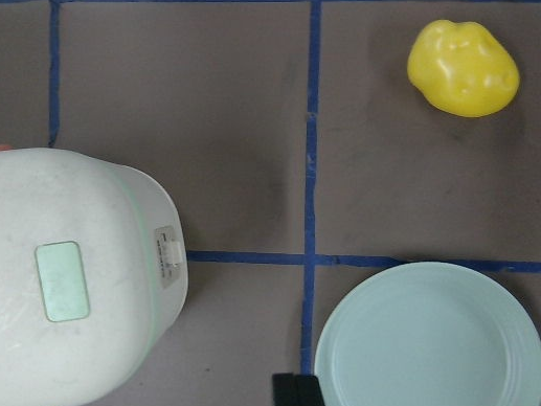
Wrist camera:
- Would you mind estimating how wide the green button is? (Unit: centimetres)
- approx. 2.5 centimeters
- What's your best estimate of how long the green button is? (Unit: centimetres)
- approx. 4.5 centimeters
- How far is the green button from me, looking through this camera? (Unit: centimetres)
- approx. 27.8 centimeters
